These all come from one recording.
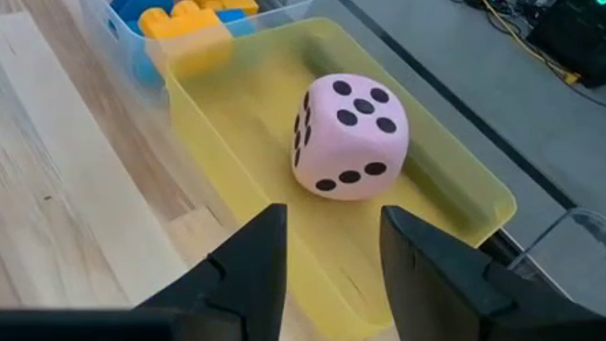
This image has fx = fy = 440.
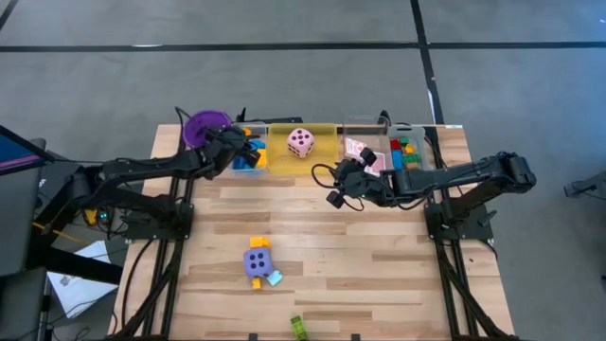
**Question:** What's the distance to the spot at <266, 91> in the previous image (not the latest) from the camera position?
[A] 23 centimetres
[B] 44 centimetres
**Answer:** B

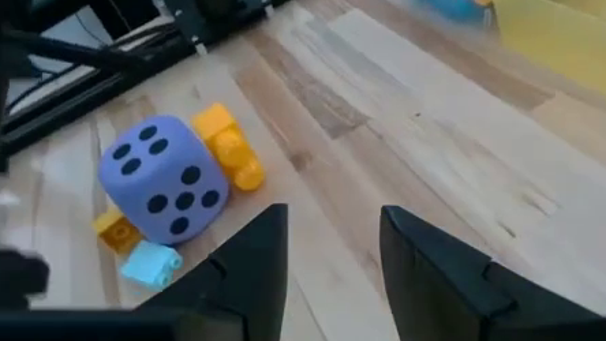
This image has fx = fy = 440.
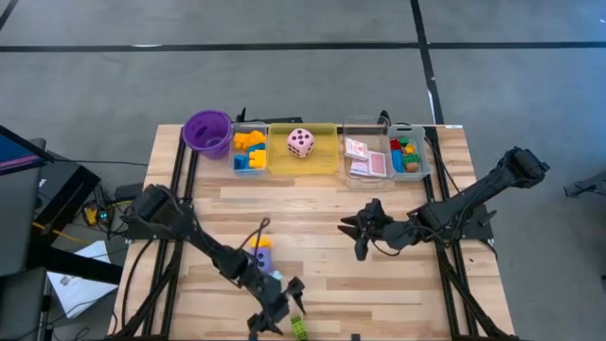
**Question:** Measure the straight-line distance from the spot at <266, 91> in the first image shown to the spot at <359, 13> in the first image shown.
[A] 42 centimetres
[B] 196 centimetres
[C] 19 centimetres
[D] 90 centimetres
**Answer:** B

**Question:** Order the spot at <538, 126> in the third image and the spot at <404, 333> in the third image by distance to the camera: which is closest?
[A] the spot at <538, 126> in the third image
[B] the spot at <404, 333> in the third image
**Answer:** B

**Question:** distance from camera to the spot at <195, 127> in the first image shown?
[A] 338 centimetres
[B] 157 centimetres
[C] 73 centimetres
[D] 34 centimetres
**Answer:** D

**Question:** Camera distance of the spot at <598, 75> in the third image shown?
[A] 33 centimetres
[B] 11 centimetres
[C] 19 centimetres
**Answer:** A

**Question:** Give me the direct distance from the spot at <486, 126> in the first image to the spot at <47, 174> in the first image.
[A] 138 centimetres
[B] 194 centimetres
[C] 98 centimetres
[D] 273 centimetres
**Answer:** B

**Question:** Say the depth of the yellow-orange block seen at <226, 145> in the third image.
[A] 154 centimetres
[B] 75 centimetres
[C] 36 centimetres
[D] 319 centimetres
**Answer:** C

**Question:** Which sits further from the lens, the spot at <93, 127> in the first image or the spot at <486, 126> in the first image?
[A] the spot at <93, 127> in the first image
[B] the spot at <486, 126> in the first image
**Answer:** B

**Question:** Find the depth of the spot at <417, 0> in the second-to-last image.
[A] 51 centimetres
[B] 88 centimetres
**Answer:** A

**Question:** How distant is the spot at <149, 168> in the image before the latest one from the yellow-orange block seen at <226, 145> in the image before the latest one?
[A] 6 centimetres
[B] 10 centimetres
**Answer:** A

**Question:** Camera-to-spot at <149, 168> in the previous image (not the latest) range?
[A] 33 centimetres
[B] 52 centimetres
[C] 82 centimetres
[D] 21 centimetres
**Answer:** A

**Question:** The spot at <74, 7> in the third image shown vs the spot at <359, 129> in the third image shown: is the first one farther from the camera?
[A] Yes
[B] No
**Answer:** A

